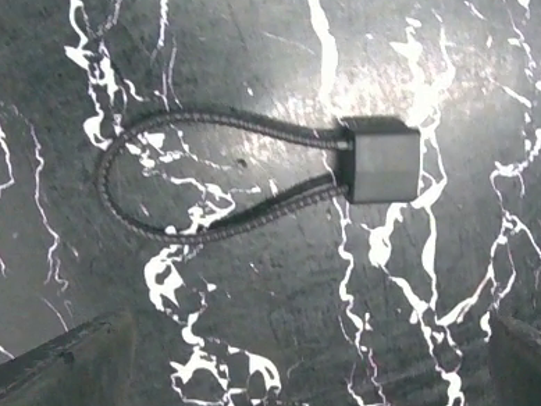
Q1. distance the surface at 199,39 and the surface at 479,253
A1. It comes to 17.6 cm.

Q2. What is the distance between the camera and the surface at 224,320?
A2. About 29.6 cm.

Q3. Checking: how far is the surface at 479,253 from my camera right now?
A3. Estimated at 31.0 cm.

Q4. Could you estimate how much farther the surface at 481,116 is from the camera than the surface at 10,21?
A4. That's about 4.8 cm.

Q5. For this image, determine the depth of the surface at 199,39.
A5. Roughly 24.8 cm from the viewpoint.

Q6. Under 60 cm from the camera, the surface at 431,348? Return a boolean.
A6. True

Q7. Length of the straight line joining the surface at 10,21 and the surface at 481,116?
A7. ~20.3 cm

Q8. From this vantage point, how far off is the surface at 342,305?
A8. Its depth is about 30.5 cm.

